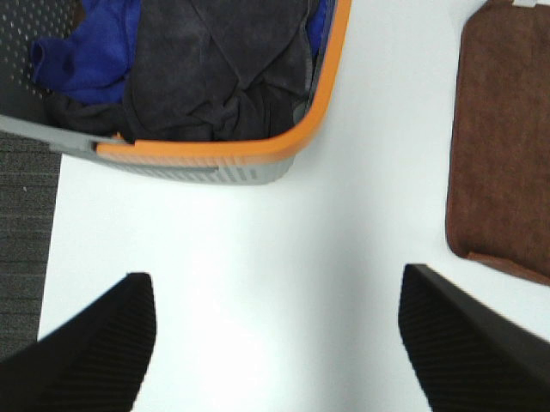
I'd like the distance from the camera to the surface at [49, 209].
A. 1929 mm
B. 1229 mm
B
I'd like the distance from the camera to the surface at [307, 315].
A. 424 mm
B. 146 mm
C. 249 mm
A
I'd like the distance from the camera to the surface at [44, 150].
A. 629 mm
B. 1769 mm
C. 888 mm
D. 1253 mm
D
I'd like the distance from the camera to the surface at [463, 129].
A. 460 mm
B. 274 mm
A
